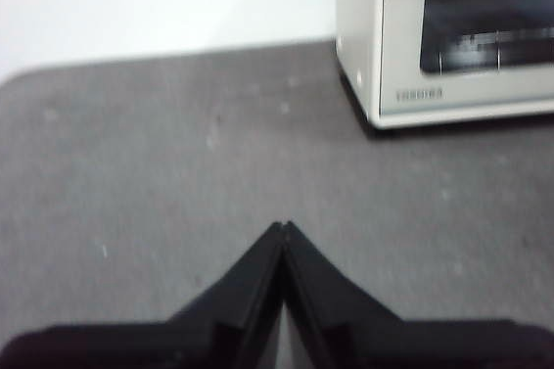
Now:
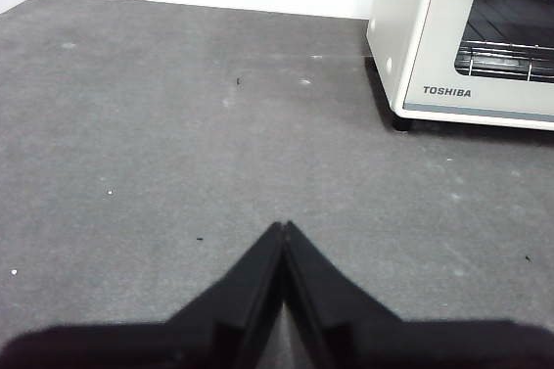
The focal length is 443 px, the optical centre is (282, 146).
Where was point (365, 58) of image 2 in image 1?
[340, 76]
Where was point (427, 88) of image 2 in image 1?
[399, 95]
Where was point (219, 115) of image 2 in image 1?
[204, 156]
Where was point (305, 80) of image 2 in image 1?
[284, 106]
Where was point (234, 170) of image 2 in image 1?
[224, 207]
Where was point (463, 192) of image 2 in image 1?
[452, 188]
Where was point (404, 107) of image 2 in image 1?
[381, 116]
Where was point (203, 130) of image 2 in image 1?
[189, 173]
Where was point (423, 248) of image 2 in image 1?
[420, 250]
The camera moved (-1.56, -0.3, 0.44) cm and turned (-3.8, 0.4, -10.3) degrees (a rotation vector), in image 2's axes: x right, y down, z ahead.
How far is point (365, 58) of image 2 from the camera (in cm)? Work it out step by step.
In image 1: (340, 76)
Lens distortion: small
Corrected for the turn = (340, 76) rotated by (3.8, -0.4, 10.3) degrees = (352, 57)
Disparity in x = 352 - 365 = -13 px
Pixels from centre = 352 - 282 = 70 px
Depth = (focal length * move right - pixels from centre * move ahead) / disparity = (443 * (-1.56) - 70 * 0.44) / (-13) = (-691.08 - 30.8) / (-13) = -721.88 / (-13) = 55.5 cm
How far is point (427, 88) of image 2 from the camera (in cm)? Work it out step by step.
In image 1: (399, 95)
Lens distortion: small
Corrected for the turn = (399, 95) rotated by (3.8, -0.4, 10.3) degrees = (407, 87)
Disparity in x = 407 - 427 = -20 px
Pixels from centre = 407 - 282 = 125 px
Depth = (focal length * move right - pixels from centre * move ahead) / disparity = (443 * (-1.56) - 125 * 0.44) / (-20) = (-691.08 - 55) / (-20) = -746.08 / (-20) = 37.3 cm
